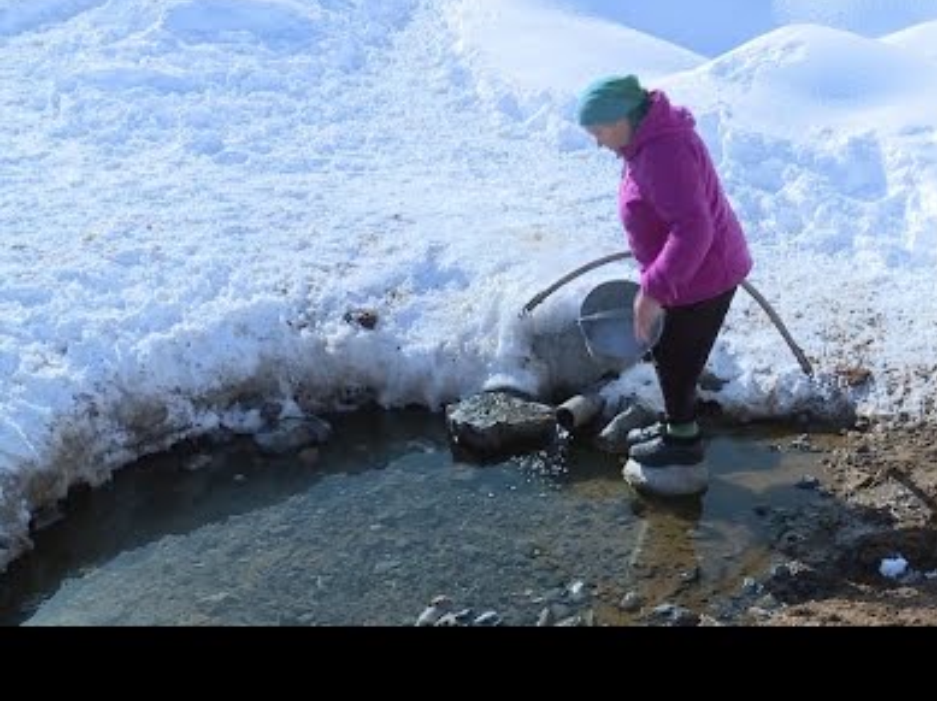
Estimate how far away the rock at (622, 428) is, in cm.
685.2
